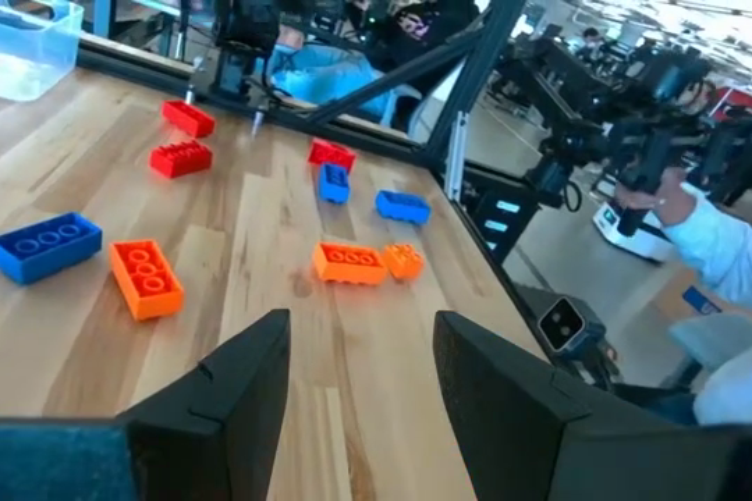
Which way, right or left, should you tell someone standing behind the camera and facing the same way to turn so the blue block at (49, 245) is straight ahead?
a) right b) left
b)
Which sideways error, right or left from the camera's view, does the gripper have when the orange block at (151, 287) is the reference?
a) left b) right
b)
